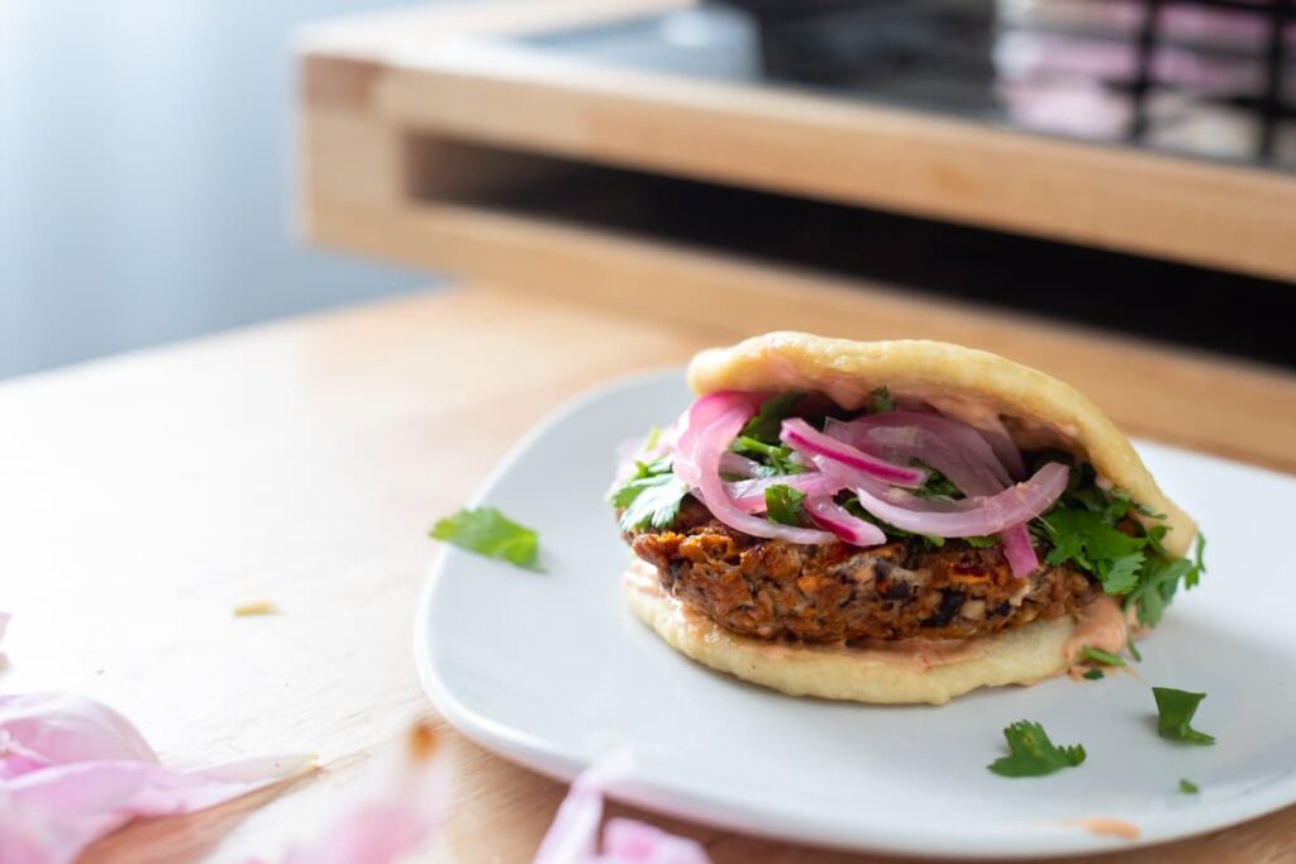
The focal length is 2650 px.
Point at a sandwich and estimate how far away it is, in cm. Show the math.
Position in the image: (895, 520)
Edges: (609, 499), (1200, 545)
Apparent span = √((1200 − 609)² + (545 − 499)²) = 593 px
Physical span ≈ 12.0 cm
Distance from the camera = focal length × physical span / apparent span = 2650 × 12.0 / 593 = 53.6 cm
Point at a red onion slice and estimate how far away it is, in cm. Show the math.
Position in the image: (967, 509)
Edges: (866, 509), (1061, 493)
Apparent span = √((1061 − 866)² + (509 − 493)²) = 196 px
Physical span ≈ 3.9 cm
Distance from the camera = focal length × physical span / apparent span = 2650 × 3.9 / 196 = 52.7 cm
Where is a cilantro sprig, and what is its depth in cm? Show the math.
Position in the image: (1115, 544)
Edges: (1037, 461), (1175, 592)
Apparent span = √((1175 − 1037)² + (592 − 461)²) = 190 px
Physical span ≈ 3.9 cm
Distance from the camera = focal length × physical span / apparent span = 2650 × 3.9 / 190 = 54.4 cm
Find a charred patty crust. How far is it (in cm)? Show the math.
Position in the image: (849, 586)
Edges: (635, 550), (1086, 601)
Apparent span = √((1086 − 635)² + (601 − 550)²) = 454 px
Physical span ≈ 9.1 cm
Distance from the camera = focal length × physical span / apparent span = 2650 × 9.1 / 454 = 53.1 cm
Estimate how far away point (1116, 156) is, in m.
0.722
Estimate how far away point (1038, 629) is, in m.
0.545
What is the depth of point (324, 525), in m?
0.641
